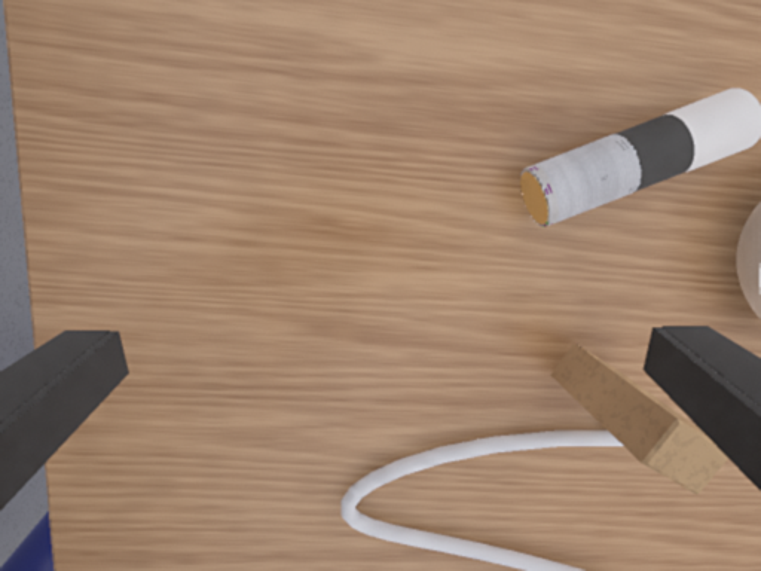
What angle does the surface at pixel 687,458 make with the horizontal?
0°
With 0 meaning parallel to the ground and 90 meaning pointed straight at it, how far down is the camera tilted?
75°
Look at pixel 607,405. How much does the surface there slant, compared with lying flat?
90°
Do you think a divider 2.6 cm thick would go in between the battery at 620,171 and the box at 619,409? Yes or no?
yes
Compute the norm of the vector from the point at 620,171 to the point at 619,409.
6.6 cm
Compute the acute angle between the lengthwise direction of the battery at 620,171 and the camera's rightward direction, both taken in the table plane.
21°
